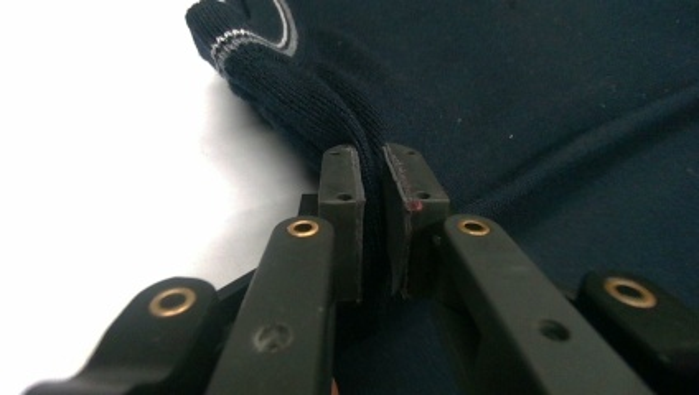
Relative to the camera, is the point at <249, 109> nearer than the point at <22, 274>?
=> no
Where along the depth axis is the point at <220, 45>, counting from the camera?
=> around 13.1 cm
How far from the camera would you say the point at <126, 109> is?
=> around 15.8 cm
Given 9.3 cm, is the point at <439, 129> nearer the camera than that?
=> no
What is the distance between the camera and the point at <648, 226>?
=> around 17.9 cm
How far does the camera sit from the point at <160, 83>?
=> around 17.0 cm
